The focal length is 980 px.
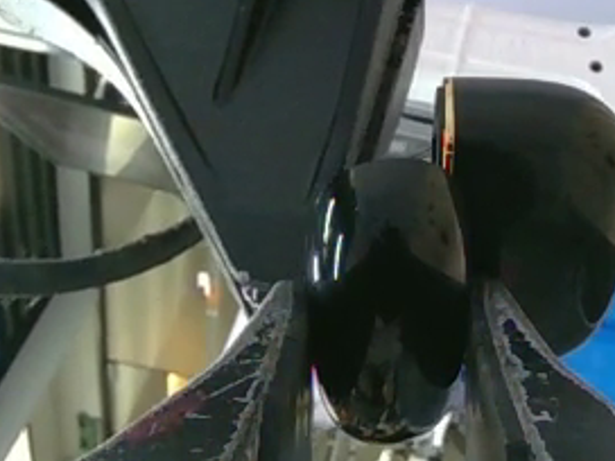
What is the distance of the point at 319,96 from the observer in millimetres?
166

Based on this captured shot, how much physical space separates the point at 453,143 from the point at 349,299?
0.031 meters

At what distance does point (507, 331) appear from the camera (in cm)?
11.7

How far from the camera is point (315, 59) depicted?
169mm

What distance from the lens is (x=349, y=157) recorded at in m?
0.160

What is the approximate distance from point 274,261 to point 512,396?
62 millimetres

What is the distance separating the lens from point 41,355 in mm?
4312

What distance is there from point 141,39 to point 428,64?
374 millimetres

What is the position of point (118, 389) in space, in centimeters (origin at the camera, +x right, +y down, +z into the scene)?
(-79.4, 67.8, 438.6)

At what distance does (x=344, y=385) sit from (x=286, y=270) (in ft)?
0.090

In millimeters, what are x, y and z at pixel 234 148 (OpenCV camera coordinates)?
(-12, -14, 162)

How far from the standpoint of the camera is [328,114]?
6.44 inches

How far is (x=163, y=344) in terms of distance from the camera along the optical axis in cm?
430.3

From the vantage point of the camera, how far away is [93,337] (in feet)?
14.310

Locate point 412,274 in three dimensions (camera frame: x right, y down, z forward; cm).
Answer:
(1.4, 0.5, 12.3)

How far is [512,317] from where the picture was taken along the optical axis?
0.401 ft
